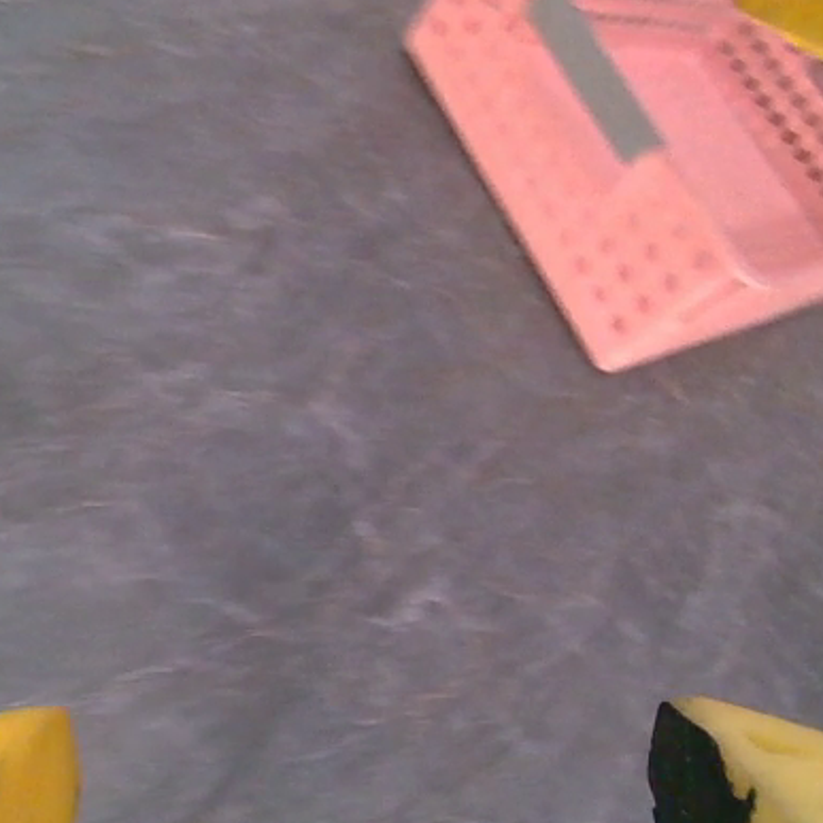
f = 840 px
Q: Should the grey strip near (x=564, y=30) go down or up in the frame in order to reach the pink basket near (x=664, y=188)?
A: down
Q: Which horizontal direction, as seen in the wrist camera image, should the grey strip be moved so it's aligned with the gripper?
A: left
Q: In the photo, does the pink basket near (x=664, y=188) need to be moved right or left to come in line with the stationary gripper?
A: left
